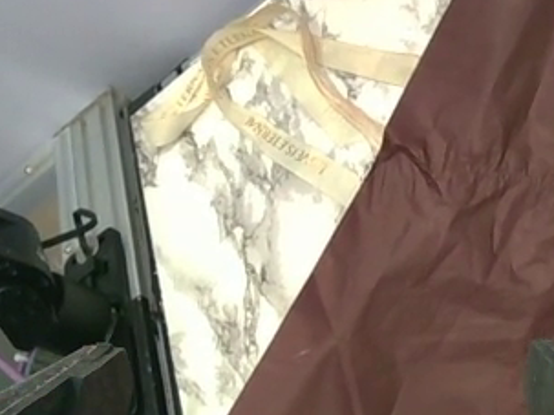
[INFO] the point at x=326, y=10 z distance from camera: 25 inches.
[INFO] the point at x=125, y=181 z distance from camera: 28 inches.
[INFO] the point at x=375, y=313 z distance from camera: 18 inches.
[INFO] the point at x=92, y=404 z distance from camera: 5 inches.
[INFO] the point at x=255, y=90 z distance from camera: 26 inches.
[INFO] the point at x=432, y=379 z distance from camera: 16 inches.
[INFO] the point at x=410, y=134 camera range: 19 inches.
